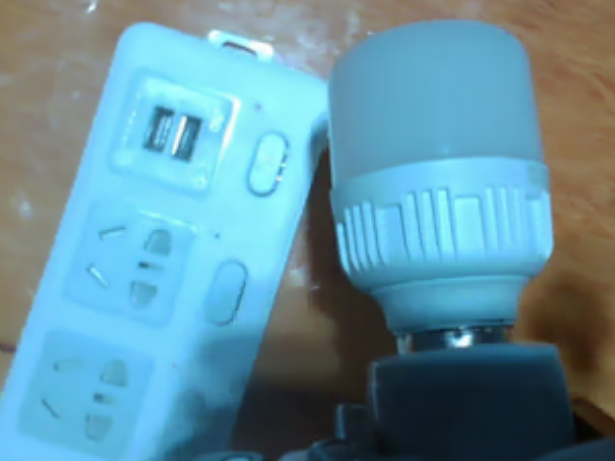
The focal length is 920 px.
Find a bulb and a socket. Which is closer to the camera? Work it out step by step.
Bulb: at (441, 198), depth ≈ 16.6 cm
Socket: at (84, 399), depth ≈ 27.6 cm
Compare the depths: 16.6 < 27.6
Closer: bulb
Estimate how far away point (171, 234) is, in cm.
27.9
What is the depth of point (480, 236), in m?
0.16
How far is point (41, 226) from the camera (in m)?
0.31
